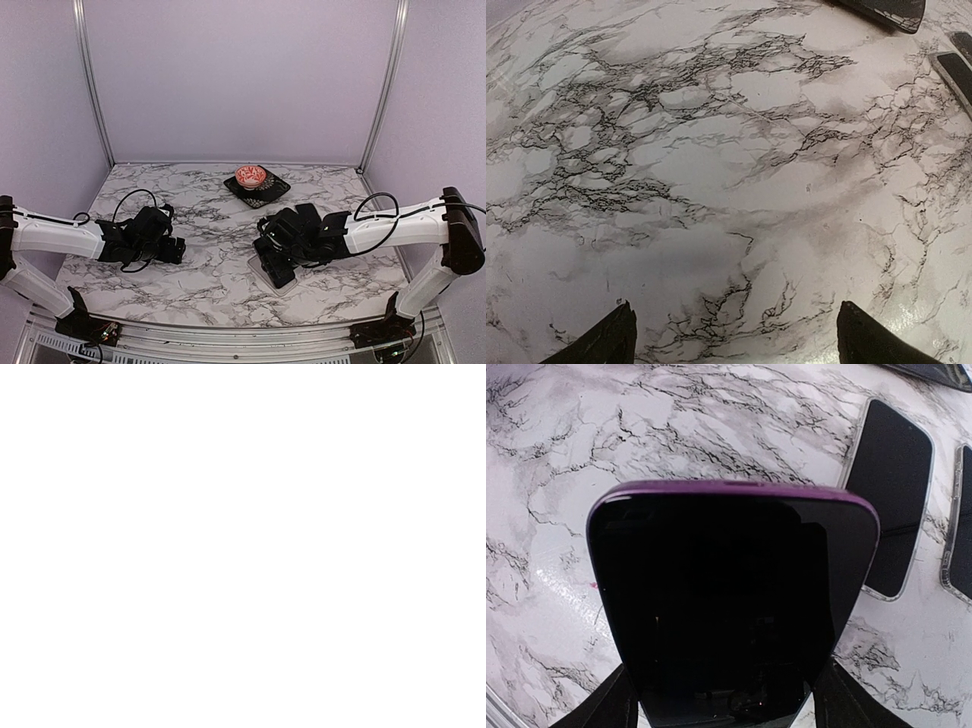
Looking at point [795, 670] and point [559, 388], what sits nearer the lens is point [795, 670].
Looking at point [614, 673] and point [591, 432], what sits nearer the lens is point [614, 673].
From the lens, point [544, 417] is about 161 mm away.
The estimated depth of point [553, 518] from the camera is 154 mm.
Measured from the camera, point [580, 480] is 157 mm away.
